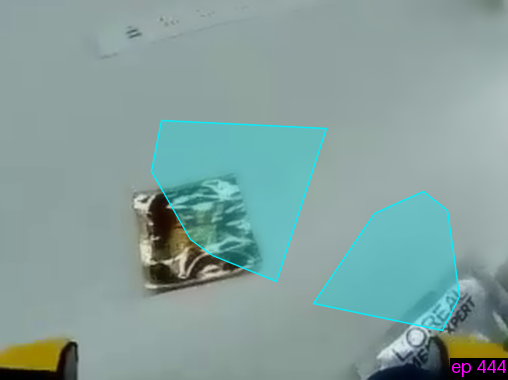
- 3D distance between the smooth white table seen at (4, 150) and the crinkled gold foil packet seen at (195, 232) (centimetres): 16.5
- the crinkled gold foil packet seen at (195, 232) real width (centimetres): 6.4
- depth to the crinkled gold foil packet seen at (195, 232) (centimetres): 19.6
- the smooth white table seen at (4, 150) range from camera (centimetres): 22.1
